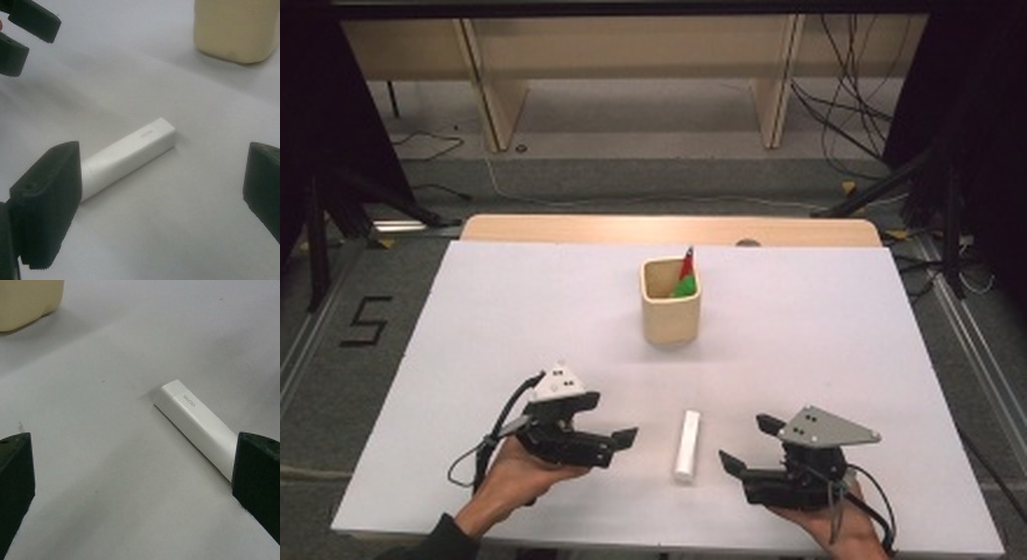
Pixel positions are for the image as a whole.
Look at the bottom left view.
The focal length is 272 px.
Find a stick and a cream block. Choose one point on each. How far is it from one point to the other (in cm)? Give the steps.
Stick: at (196, 424), depth ≈ 18.3 cm
Cream block: at (0, 300), depth ≈ 18.8 cm
Difference in the image plane ≈ 16.0 cm
Depth difference = 18.8 - 18.3 = 0.5 cm
Distance = sqrt(difference in the image plane^2 + depth difference^2) = sqrt(16.0^2 + 0.5^2) = 16.0 cm
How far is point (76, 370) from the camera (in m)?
0.21
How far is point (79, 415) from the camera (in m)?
0.19
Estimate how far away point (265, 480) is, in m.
0.08
